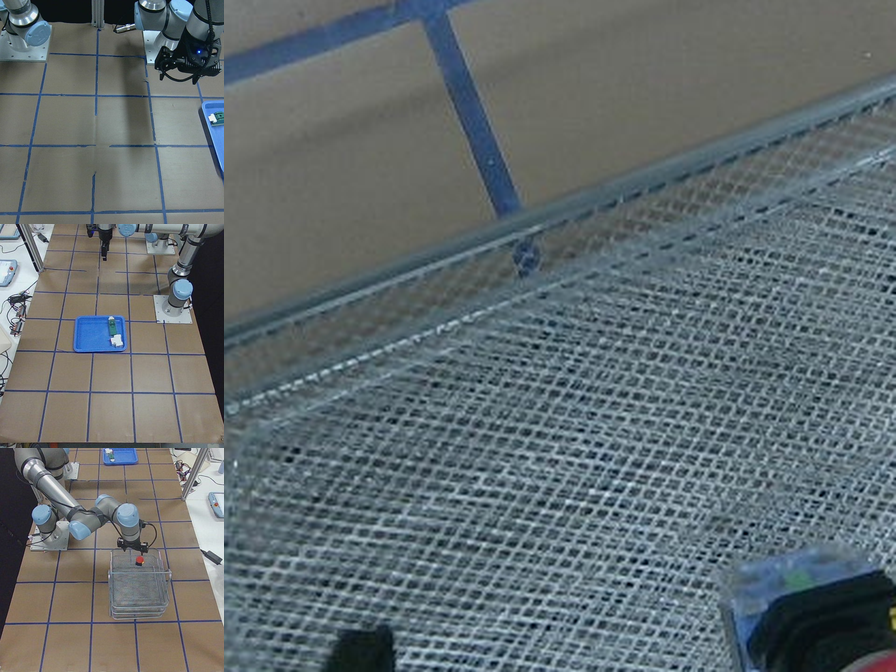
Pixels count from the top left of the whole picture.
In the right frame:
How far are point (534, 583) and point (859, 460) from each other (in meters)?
0.13

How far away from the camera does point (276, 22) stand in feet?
1.22

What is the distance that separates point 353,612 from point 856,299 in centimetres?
22.4

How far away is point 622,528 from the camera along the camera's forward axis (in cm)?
37.6

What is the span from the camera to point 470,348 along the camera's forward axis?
37.2cm

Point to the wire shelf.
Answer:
(570, 479)

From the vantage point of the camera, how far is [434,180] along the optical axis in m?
0.38

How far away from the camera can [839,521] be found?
384 mm

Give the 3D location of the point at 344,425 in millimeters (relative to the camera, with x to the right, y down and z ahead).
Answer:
(-79, 33, 371)

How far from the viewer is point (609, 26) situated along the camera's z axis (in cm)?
38.1

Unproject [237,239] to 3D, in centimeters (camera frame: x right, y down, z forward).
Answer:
(-11.9, -3.6, 37.4)

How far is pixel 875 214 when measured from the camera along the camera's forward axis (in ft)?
1.27

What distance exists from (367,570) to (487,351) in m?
0.09

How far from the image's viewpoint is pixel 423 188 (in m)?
0.38

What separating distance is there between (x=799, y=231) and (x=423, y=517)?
0.18 meters
